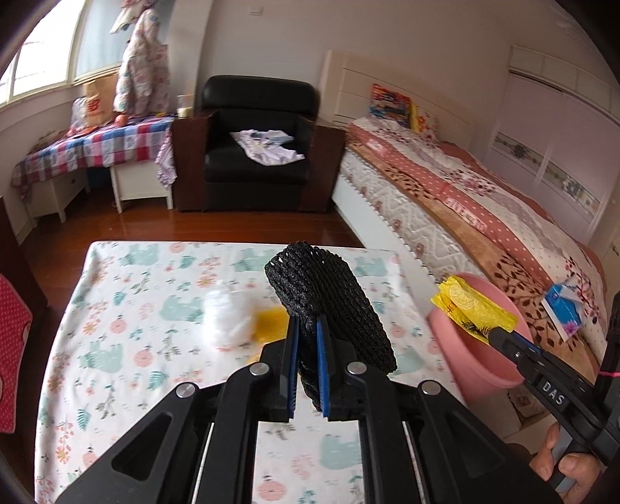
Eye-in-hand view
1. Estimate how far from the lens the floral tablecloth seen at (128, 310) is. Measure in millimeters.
225mm
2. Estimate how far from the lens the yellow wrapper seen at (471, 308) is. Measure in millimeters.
185mm
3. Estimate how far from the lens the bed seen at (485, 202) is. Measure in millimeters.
624mm
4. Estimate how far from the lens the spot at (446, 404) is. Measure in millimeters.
52mm
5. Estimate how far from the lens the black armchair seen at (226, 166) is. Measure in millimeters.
1098mm
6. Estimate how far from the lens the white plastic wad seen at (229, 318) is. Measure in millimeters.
212mm
